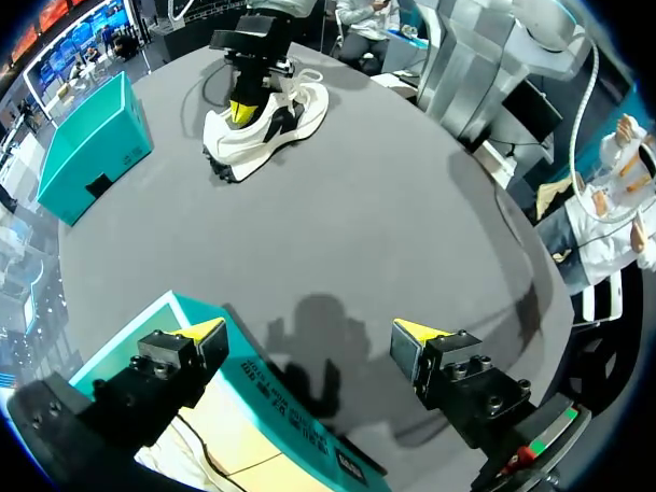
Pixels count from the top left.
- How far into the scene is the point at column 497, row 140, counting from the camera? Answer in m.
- Approximately 0.813 metres
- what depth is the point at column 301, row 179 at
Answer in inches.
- Approximately 14.5 inches
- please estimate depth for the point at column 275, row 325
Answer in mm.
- Approximately 285 millimetres
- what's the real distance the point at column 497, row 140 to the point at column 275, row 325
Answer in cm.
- Approximately 123.2 centimetres
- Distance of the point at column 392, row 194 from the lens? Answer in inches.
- Approximately 14.8 inches
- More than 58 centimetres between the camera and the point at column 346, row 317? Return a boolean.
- False
